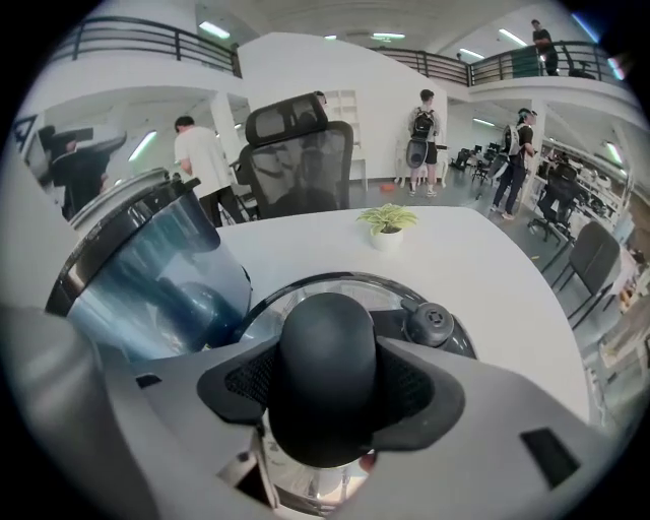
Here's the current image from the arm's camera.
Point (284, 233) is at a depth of 37.6cm.
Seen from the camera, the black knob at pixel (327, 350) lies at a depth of 7.2cm.
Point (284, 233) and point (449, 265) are 35.7cm apart.
